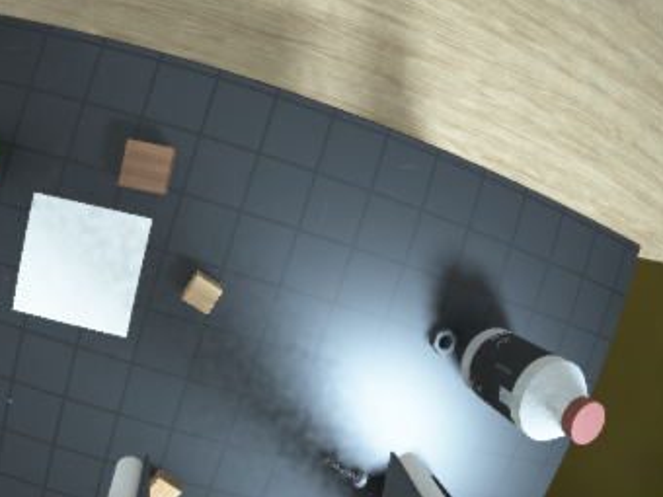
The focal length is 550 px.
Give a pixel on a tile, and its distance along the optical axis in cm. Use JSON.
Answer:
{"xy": [80, 264], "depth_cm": 37.3}

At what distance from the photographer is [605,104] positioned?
54.34 inches

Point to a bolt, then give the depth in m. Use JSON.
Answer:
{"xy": [355, 476], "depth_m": 0.437}

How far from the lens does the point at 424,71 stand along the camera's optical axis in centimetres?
124.1

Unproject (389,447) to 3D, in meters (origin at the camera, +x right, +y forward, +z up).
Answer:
(0.054, 0.452, -0.170)

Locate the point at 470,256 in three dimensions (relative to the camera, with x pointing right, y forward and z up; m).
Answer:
(0.118, 0.450, -0.006)

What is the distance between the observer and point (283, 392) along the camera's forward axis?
423mm

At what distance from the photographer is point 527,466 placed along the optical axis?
494mm

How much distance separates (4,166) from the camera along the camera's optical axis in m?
0.353

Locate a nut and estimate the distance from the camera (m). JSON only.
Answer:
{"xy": [449, 342], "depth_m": 0.448}

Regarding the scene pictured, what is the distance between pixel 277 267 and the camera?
411 millimetres

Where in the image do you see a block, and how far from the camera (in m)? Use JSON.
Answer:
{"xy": [201, 293], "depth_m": 0.375}

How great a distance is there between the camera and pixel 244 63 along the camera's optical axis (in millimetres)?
1140

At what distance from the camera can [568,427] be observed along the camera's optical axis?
0.331 metres
